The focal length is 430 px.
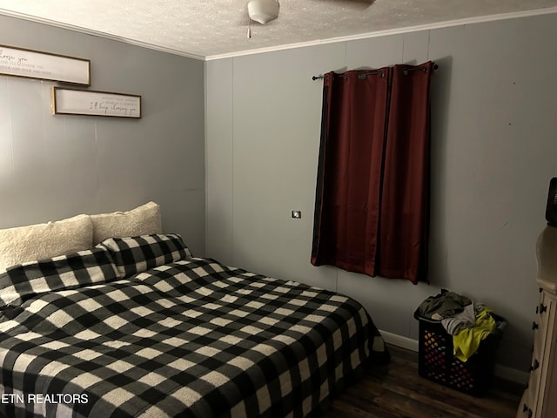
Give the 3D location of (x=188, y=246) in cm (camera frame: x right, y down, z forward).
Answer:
(-86, 36, 414)

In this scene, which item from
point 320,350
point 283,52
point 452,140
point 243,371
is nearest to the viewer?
point 243,371

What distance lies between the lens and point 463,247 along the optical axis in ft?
9.66

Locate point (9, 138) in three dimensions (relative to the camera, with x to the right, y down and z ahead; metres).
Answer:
(-1.78, -0.46, 2.85)

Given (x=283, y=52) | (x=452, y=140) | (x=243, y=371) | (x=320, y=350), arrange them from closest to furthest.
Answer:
(x=243, y=371) < (x=320, y=350) < (x=452, y=140) < (x=283, y=52)

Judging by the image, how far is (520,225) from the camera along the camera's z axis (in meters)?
2.73

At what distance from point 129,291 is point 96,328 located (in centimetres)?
36

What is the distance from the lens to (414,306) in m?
3.19

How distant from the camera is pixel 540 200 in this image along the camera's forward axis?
2650 mm

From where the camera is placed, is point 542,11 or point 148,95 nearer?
point 542,11

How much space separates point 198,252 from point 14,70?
2.18 m

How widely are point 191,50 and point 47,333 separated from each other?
8.62ft

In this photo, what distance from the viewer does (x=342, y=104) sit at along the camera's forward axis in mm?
3273

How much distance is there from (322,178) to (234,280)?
1.04 meters

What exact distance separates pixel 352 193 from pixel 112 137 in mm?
1939

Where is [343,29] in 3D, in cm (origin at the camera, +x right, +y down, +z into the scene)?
(46, -128, 306)

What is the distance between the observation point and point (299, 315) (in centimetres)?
260

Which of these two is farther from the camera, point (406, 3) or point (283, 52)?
point (283, 52)

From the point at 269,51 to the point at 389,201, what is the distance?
1.67m

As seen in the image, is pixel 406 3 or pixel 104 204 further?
pixel 104 204

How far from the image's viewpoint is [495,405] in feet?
8.40

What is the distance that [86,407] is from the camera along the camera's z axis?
67.2 inches

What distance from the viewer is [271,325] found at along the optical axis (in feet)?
8.07
